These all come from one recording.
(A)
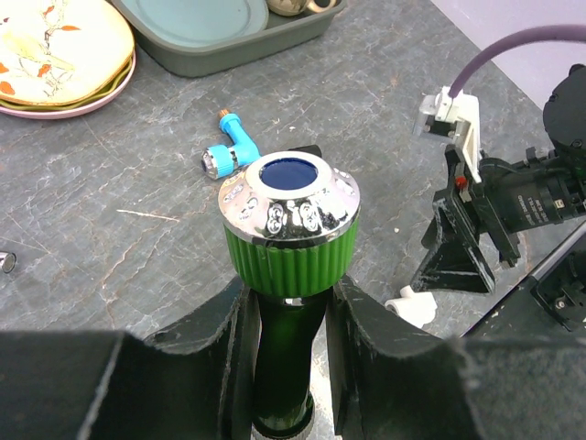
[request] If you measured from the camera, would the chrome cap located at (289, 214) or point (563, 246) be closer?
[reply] The chrome cap located at (289, 214).
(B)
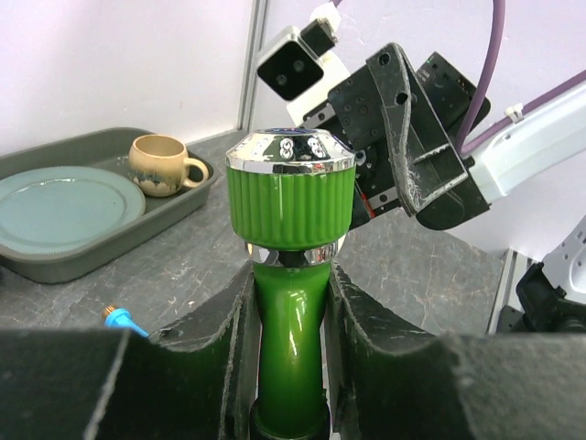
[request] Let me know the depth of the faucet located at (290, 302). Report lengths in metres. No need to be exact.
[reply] 0.11 m.
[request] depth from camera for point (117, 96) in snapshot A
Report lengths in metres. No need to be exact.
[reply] 0.46 m.
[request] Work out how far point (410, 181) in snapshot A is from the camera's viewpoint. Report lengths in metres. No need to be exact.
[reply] 0.52 m.
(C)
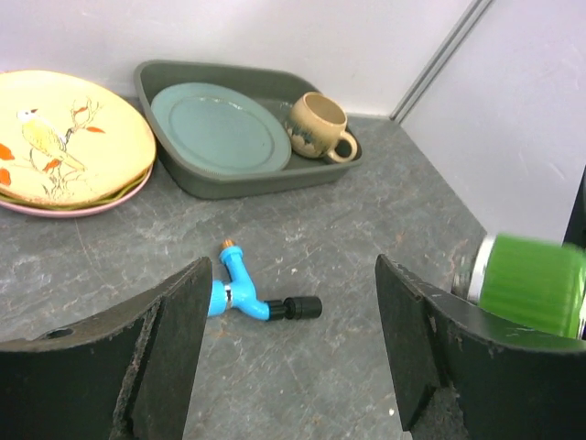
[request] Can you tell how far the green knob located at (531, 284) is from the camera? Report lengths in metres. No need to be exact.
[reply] 0.10 m.
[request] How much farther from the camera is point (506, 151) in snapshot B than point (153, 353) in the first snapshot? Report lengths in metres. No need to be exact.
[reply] 0.28 m.
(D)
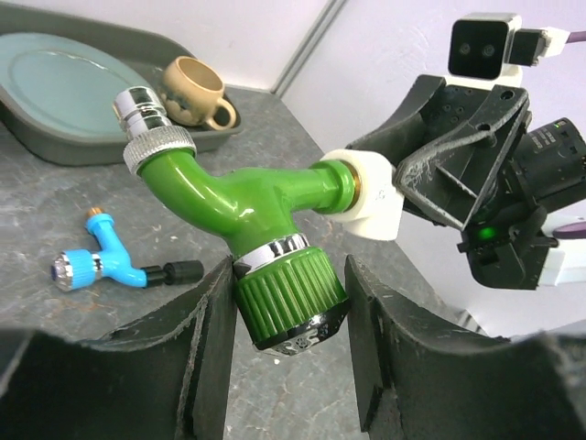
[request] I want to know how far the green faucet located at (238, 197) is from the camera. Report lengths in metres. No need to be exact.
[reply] 0.13 m.
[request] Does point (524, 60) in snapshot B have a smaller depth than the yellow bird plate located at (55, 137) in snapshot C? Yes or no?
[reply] No.
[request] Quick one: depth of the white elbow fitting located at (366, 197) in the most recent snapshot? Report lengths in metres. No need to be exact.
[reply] 0.18 m.
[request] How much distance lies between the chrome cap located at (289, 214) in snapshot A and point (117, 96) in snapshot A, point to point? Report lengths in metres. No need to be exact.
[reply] 0.47 m.
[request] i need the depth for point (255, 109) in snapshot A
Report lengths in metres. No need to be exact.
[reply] 0.51 m.
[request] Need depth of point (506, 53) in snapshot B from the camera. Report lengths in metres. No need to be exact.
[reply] 0.63 m.
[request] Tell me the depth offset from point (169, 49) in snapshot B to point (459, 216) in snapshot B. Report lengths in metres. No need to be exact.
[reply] -0.37 m.
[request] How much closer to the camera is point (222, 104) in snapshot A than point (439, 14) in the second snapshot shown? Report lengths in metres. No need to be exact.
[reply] 0.17 m.
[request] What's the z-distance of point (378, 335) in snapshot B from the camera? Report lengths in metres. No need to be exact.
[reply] 0.07 m.
